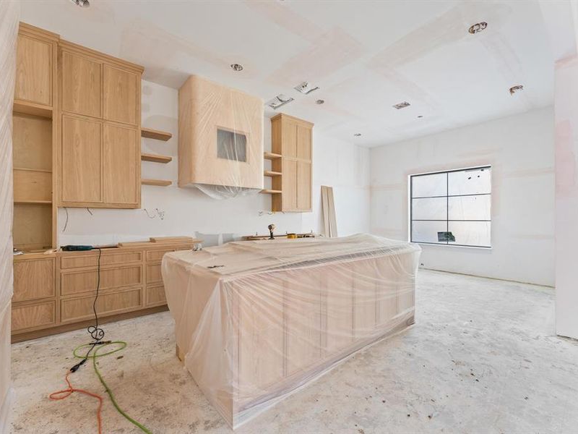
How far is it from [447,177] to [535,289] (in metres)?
2.52

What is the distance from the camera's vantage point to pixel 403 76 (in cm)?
339

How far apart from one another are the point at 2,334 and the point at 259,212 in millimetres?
3646

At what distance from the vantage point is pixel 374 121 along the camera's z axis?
4.94 metres

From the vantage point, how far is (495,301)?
3532 mm

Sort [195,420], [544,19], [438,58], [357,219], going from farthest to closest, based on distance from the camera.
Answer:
1. [357,219]
2. [438,58]
3. [544,19]
4. [195,420]

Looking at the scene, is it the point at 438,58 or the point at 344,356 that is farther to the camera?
the point at 438,58

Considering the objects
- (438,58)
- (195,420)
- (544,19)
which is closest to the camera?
(195,420)

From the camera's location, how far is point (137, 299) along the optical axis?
3.08m

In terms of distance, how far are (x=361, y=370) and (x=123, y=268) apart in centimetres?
270

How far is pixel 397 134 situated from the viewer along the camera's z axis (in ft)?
18.8

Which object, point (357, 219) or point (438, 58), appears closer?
point (438, 58)

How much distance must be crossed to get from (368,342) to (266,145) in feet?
12.1

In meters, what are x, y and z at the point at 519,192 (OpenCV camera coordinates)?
(4.10, -0.43, 4.55)

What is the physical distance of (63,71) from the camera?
2.80 m

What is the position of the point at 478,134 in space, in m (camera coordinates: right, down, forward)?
(3.71, -1.61, 5.01)

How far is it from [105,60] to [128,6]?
0.99 meters

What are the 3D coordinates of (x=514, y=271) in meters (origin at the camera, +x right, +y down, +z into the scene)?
(4.06, 0.98, 4.60)

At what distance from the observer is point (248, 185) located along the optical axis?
3.89 m

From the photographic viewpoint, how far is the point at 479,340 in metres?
2.42

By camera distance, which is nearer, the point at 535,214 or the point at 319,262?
the point at 319,262

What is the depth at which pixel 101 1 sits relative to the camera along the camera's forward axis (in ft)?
7.41

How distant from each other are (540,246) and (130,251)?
625 cm
